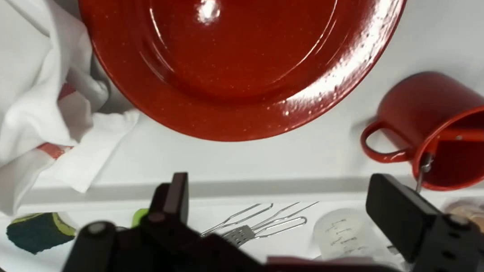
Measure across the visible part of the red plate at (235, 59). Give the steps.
Physical size ≈ 23.5 cm
Edges: (100, 62), (374, 62)
Size in the image = 374 − 100 = 274 px
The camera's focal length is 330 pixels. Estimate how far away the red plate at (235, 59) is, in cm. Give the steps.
Distance = focal length × physical size ÷ size in the image = 330 × 23.5 ÷ 274 = 28.3 cm
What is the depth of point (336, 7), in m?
0.277
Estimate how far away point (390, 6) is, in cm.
26.4
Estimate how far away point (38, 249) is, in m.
0.416
